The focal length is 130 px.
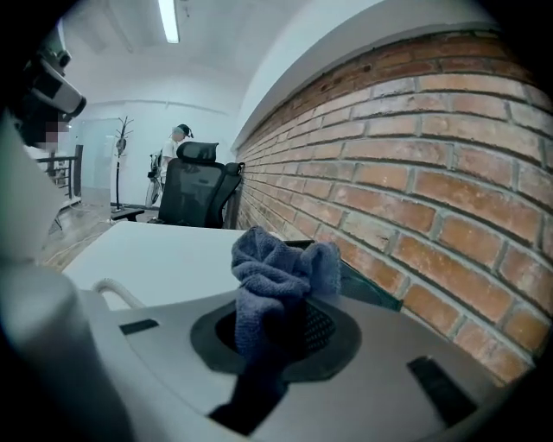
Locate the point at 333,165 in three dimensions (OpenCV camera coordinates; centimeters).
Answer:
(15.2, -15.3, 33.2)

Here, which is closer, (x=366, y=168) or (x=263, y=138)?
(x=366, y=168)

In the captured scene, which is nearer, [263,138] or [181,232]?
[181,232]

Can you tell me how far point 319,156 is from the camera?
0.387 metres

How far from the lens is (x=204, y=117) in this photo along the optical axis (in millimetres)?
1957

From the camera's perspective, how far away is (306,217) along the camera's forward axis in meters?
0.416

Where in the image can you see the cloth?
(281, 268)

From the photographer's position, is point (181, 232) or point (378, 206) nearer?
point (378, 206)

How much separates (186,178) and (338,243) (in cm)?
104.3

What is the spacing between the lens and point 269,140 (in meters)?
0.820

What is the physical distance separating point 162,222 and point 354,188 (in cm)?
119.3

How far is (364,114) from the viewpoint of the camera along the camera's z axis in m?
0.243

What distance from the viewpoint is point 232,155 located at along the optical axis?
2.491m

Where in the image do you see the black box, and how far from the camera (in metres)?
(364, 280), 0.215 metres

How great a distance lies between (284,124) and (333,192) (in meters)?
0.569

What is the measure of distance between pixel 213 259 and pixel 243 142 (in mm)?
2000

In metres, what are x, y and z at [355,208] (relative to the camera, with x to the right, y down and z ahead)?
(0.171, -0.026, 0.269)

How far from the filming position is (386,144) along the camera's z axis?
8.05 inches

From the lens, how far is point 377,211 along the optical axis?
225 millimetres
